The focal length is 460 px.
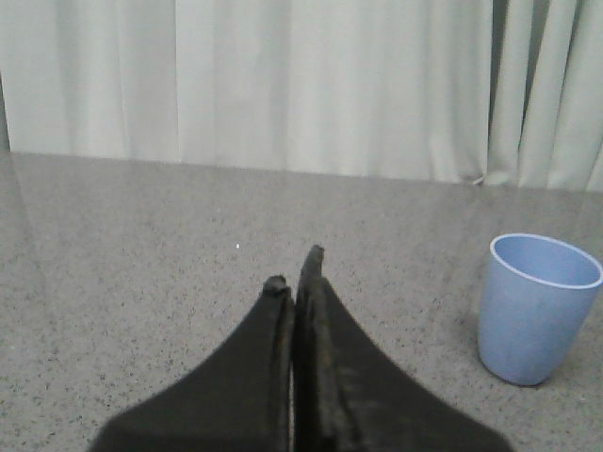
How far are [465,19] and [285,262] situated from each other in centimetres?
47.2

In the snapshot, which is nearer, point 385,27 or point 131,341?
point 131,341

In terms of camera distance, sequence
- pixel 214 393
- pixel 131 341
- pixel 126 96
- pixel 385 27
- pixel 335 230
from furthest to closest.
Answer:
pixel 126 96
pixel 385 27
pixel 335 230
pixel 131 341
pixel 214 393

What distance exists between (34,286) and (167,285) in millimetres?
126

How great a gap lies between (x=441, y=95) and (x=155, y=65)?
464 mm

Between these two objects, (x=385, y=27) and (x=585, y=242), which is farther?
(x=385, y=27)

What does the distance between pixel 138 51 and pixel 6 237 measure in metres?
0.355

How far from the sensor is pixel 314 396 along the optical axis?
79mm

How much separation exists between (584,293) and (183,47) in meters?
0.639

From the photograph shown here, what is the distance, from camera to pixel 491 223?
26.05 inches

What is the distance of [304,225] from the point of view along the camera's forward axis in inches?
24.26

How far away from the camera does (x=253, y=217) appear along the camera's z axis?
2.057ft

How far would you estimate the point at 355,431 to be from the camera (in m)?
0.060

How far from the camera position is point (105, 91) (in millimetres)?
770

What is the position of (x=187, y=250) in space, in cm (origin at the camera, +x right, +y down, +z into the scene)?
(-13.4, 5.3, 53.8)

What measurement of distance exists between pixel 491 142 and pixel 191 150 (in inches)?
20.05

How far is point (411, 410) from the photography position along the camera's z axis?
0.214 feet

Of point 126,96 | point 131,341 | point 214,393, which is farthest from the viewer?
point 126,96

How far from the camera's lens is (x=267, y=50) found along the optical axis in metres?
0.736

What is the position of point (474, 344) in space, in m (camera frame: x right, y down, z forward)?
(0.156, 0.126, 0.420)

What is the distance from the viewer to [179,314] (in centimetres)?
43.3

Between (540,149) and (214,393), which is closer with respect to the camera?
(214,393)

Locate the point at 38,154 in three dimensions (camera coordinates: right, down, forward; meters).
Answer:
(-0.456, -0.087, 0.804)
